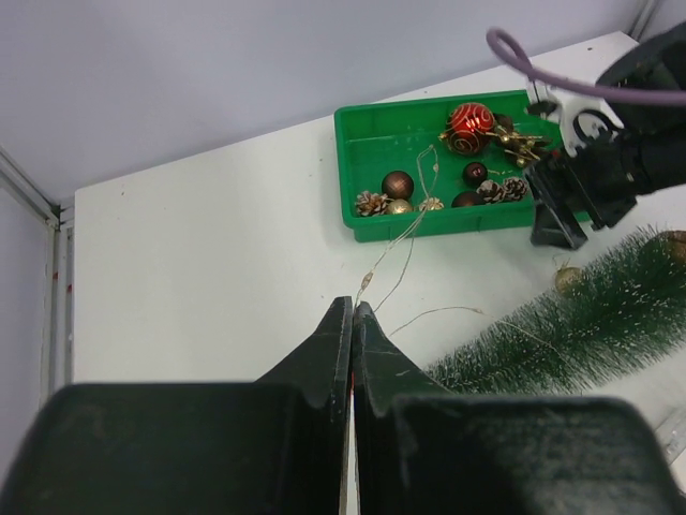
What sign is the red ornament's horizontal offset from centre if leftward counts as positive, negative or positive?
Negative.
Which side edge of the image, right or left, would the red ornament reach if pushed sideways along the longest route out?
Left.
